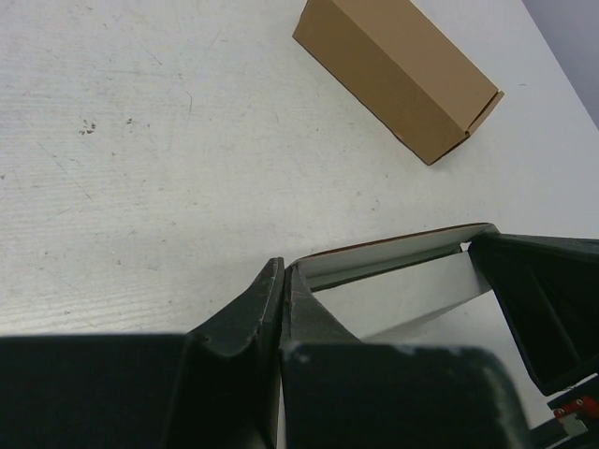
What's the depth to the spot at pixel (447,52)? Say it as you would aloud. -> Thirty-four centimetres.
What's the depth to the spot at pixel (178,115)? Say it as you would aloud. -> Twenty-six centimetres.
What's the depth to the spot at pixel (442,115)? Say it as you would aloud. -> Thirty centimetres.
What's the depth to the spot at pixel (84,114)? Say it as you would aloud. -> Twenty-four centimetres.
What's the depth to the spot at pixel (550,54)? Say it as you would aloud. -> Fifty-four centimetres.
